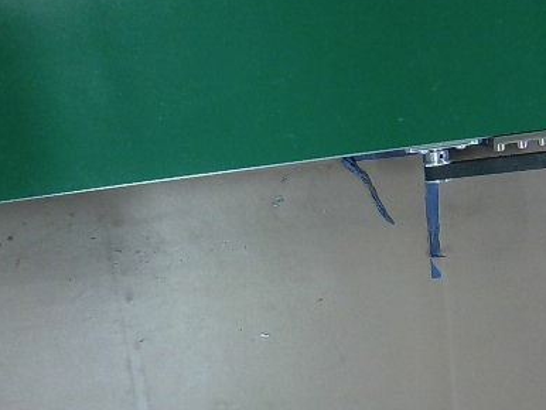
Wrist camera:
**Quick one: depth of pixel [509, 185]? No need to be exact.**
484 mm

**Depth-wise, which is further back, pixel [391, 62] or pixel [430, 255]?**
pixel [430, 255]

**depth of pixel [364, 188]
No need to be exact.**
498 mm

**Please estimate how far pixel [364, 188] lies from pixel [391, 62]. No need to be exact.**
111 mm

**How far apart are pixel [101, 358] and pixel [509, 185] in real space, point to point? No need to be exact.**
349 mm

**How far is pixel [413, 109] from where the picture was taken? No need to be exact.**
419 mm

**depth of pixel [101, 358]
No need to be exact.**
537 mm

